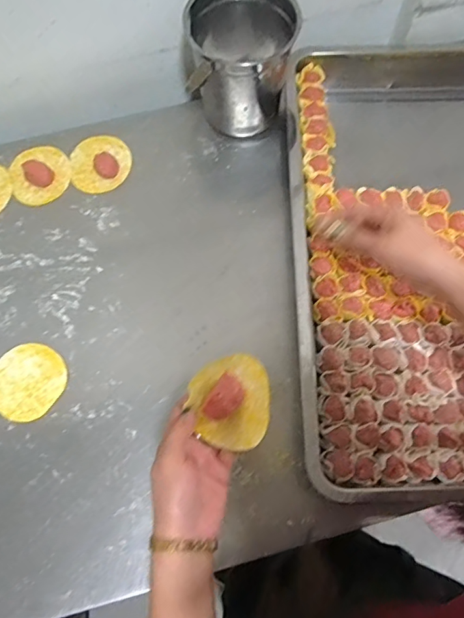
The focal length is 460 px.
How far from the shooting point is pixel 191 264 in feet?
1.926

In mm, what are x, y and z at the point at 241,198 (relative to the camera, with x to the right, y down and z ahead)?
(13, -145, 620)

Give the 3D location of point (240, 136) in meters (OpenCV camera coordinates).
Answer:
(0.011, -0.238, 0.660)

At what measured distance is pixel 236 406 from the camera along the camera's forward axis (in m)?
0.383

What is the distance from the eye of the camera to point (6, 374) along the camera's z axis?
1.760 ft

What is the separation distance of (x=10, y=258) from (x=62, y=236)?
0.070 metres

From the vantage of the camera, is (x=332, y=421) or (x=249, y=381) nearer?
(x=249, y=381)

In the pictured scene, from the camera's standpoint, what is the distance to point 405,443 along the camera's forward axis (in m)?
0.480

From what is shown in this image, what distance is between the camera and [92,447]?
0.509 meters

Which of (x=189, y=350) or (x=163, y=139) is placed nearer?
(x=189, y=350)

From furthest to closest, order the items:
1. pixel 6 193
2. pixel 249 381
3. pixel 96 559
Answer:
pixel 6 193
pixel 96 559
pixel 249 381

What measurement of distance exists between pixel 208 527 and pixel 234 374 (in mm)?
128

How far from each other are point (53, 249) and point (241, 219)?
24.5 centimetres

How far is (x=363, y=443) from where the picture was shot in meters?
0.473

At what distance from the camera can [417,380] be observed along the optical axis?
0.505 m

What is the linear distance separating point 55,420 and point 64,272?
0.610 feet

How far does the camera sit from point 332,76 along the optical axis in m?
0.677

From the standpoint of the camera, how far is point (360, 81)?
67.9cm

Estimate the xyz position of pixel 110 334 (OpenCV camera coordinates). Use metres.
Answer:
(-0.147, 0.032, 0.555)

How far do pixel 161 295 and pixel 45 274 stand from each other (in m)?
0.150

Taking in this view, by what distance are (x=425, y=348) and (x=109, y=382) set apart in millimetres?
365

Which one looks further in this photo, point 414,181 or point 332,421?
point 414,181

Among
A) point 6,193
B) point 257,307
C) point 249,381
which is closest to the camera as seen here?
point 249,381
